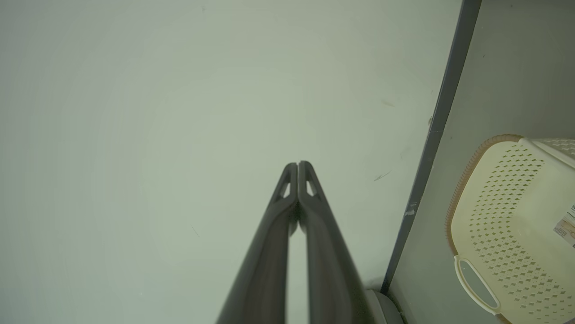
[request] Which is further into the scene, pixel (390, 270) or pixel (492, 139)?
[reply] pixel (390, 270)
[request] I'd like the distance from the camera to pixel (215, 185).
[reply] 65.3 cm
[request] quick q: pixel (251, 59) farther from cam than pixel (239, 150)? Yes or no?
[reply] no
